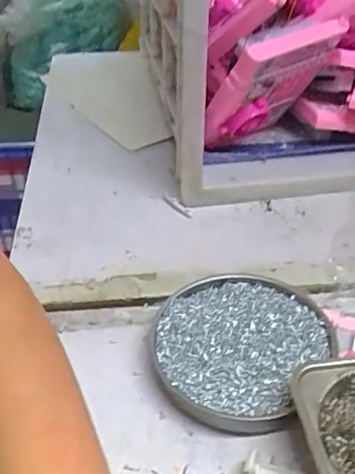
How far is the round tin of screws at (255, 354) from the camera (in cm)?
42.0
